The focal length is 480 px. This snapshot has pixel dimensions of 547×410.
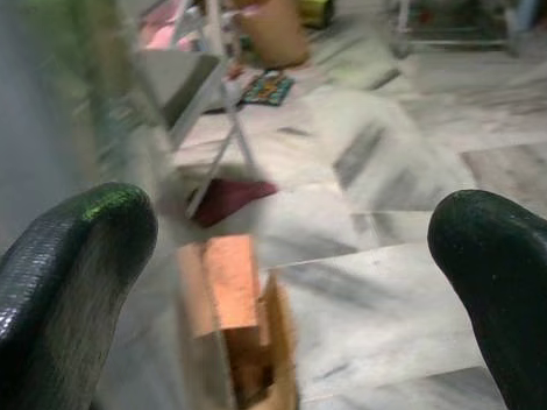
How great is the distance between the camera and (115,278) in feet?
0.275

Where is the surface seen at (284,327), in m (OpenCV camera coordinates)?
(0.020, 0.222, 0.875)

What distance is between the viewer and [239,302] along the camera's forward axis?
777 mm

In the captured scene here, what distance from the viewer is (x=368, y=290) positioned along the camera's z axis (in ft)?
3.297

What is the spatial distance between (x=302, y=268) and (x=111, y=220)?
98.5cm

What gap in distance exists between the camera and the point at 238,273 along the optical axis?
0.819m

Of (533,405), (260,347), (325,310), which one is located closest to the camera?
(533,405)

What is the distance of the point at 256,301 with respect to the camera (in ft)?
2.621

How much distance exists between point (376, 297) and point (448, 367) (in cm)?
18.5

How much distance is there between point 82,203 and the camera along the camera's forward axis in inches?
3.18

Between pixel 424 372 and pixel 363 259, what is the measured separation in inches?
10.69

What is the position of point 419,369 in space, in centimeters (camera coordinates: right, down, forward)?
(26.6, 29.9, 88.4)

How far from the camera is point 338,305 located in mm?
981

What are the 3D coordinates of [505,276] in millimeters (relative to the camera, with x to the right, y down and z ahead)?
(38, 12, 78)

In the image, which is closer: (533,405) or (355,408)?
(533,405)

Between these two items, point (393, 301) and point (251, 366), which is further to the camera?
point (393, 301)

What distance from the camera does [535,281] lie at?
0.233 ft

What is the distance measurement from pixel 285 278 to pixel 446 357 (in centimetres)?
34.7

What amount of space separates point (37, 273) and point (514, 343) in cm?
7.2

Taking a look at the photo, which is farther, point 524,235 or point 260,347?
point 260,347

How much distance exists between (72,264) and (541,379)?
70 millimetres

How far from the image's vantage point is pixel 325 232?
113.5cm

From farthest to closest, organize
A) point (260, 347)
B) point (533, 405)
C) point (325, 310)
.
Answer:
1. point (325, 310)
2. point (260, 347)
3. point (533, 405)
